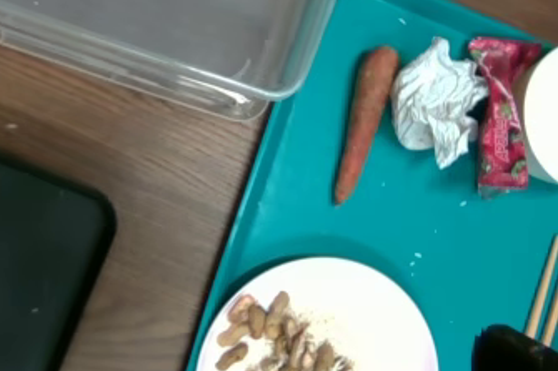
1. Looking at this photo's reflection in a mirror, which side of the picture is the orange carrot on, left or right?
Left
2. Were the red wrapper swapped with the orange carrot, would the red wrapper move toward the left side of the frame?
Yes
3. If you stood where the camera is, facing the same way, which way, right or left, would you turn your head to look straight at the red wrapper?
Right
